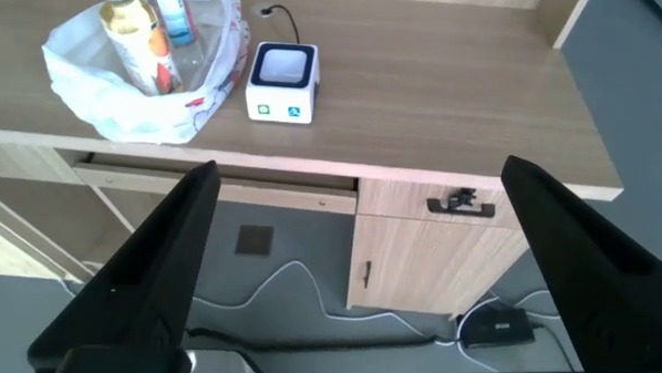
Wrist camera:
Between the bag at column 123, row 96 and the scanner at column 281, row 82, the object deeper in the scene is the scanner.
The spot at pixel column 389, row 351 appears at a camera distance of 106.0 centimetres.
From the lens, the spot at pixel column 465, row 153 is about 53.3 centimetres away.
